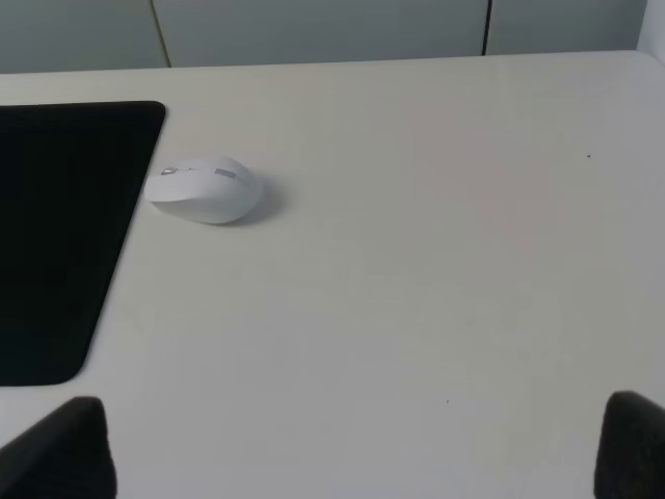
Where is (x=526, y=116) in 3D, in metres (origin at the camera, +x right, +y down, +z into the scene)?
(0.177, -0.123, 0.587)

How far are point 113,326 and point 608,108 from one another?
1.543 ft

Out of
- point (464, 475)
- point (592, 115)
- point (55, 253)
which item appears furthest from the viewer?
point (592, 115)

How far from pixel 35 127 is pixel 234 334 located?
320 millimetres

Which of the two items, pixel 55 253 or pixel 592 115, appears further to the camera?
pixel 592 115

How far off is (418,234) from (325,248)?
74mm

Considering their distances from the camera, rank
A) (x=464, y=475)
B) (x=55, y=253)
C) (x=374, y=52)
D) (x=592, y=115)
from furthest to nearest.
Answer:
1. (x=374, y=52)
2. (x=592, y=115)
3. (x=55, y=253)
4. (x=464, y=475)

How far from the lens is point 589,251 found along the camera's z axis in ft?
1.58

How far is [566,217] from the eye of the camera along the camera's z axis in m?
0.50

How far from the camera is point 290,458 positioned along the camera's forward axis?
0.39 meters

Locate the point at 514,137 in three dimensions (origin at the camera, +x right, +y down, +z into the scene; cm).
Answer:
(16.1, -10.1, 57.0)

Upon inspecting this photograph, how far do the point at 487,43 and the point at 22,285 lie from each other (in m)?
0.57

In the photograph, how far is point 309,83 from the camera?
2.086 ft

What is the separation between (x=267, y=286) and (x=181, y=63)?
455 millimetres

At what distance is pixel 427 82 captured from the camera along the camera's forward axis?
0.63m

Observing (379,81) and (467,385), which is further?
(379,81)

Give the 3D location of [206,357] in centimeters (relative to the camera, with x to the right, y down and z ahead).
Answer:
(-8.8, 7.3, 43.4)

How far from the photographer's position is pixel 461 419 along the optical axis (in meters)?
0.40

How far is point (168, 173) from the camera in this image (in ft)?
1.70

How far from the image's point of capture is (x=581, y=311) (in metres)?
0.45

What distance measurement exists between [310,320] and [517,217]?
0.619 ft

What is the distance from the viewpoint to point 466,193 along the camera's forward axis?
0.53 meters

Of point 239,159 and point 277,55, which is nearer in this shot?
point 239,159
